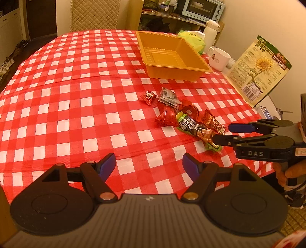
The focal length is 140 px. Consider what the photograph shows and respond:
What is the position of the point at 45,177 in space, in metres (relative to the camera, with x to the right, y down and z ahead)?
(-0.064, 0.035, 0.066)

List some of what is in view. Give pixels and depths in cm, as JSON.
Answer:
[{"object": "small red candy", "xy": [147, 96], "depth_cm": 33.5}, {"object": "red checked tablecloth", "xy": [76, 106], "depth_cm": 29.4}, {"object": "grey sachet", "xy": [168, 96], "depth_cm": 30.6}, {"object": "empty orange tray", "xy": [172, 55], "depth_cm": 53.4}, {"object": "tall sunflower-seed bag", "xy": [258, 70], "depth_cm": 40.9}]

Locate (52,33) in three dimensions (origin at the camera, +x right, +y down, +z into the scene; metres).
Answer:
(-2.001, -1.807, 1.996)

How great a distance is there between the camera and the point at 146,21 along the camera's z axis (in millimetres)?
1256

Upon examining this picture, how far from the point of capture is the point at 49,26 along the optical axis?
6.070 feet

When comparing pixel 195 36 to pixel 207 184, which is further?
pixel 195 36

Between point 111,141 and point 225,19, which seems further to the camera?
point 225,19

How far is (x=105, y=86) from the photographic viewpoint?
0.350m

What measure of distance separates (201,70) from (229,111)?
0.160 metres

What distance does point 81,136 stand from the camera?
0.839ft

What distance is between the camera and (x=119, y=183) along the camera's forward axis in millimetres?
221

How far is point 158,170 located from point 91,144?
13.2cm

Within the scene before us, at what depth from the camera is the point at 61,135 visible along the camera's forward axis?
0.808 feet

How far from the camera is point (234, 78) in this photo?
49.9cm

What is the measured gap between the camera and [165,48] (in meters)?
0.550

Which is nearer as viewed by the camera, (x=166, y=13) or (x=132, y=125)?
(x=132, y=125)

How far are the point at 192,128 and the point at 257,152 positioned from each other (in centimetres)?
17.0

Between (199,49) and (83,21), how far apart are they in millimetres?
1010
